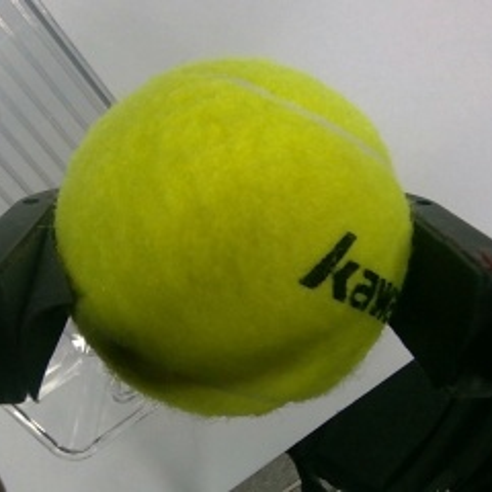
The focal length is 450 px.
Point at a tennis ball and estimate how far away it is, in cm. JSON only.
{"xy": [234, 218], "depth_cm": 5.4}
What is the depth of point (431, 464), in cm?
31.9
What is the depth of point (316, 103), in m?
0.07
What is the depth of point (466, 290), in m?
0.07
